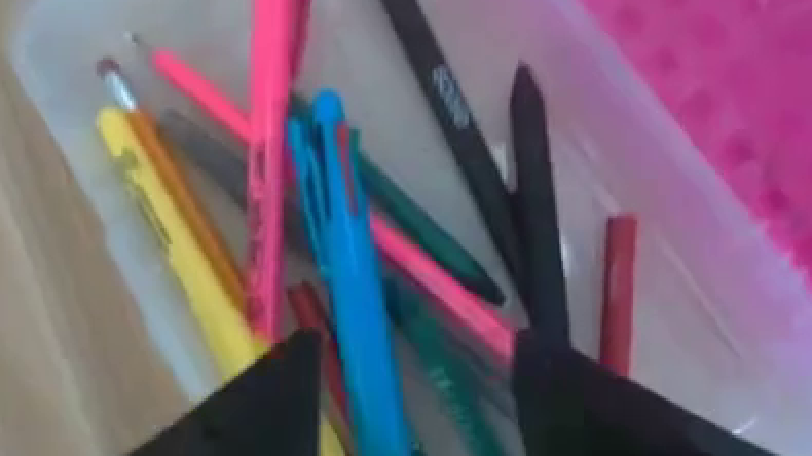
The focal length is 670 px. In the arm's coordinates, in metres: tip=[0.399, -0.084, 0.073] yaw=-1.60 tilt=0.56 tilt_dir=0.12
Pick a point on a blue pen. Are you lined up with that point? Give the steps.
Blue pen: at (354, 309)
Going straight down, the gripper lands at: (420, 361)
Error right in the image ≈ -0.016 m
Error up in the image ≈ 0.014 m
Image right, in the arm's axes = (cos(yaw), sin(yaw)) = (cos(-1.60), sin(-1.60)) = (-0.029, -1.000)
Image up, in the arm's axes = (-sin(yaw), cos(yaw)) = (1.000, -0.029)
Move = error right * image right + error up * image up = -0.016 * (-0.029, -1.000) + 0.014 * (1.000, -0.029) = (0.014, 0.016) m
Goal = tip + move = (0.399, -0.084) + (0.014, 0.016) = (0.413, -0.068) m
Distance to move = sqrt(0.014^2 + 0.016^2) = 0.021 m
Lined up (within 0.02 m)? 0.021 >= 0.02, so no
